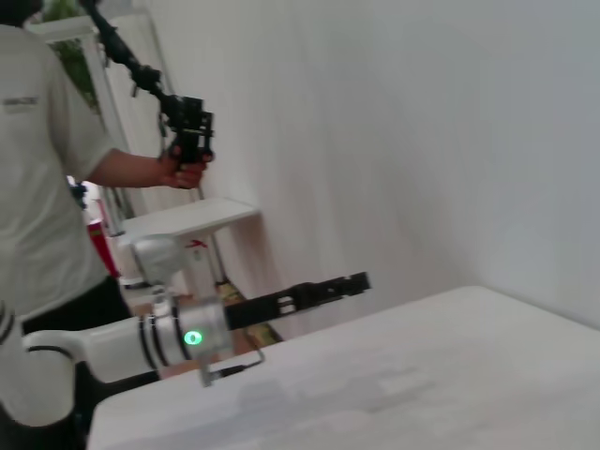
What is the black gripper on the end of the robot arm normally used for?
It is used for grasping and holding objects.

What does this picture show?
A white robot arm with a black gripper reaches over a white table while a person in a pale T-shirt stands behind it holding a black device.

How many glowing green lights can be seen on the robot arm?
Just one.

When you look at this picture and think about how far things are from the camera, which would you say is nearer, point (222, 282) or point (515, 103)?
Pretty sure it's point (515, 103).

Tell me which of the green light at (191, 337) and the person at (46, 188) sits nearer to the lens.
Pretty sure it's the green light.

Between the green light at (191, 337) and point (171, 176), what's the distance? Answer in millimeters.
Around 708 millimetres, point to point.

